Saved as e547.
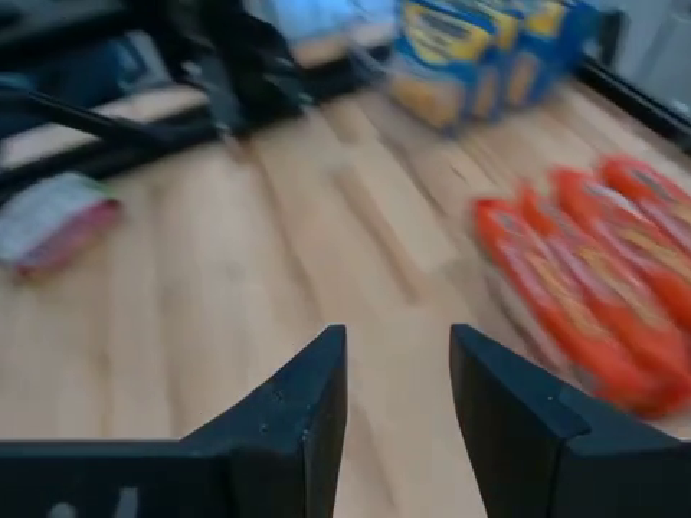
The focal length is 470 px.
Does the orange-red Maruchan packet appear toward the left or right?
right

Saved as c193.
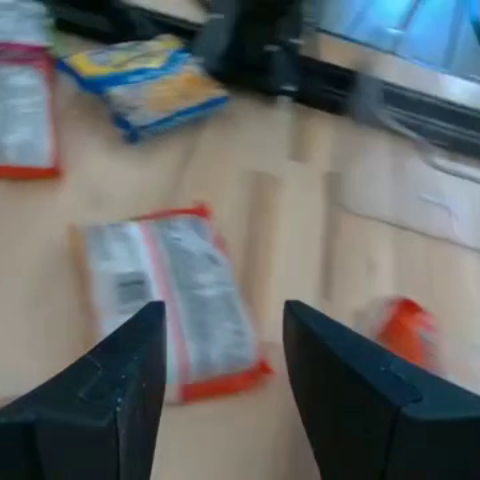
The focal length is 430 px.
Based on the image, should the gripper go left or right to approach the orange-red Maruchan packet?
left

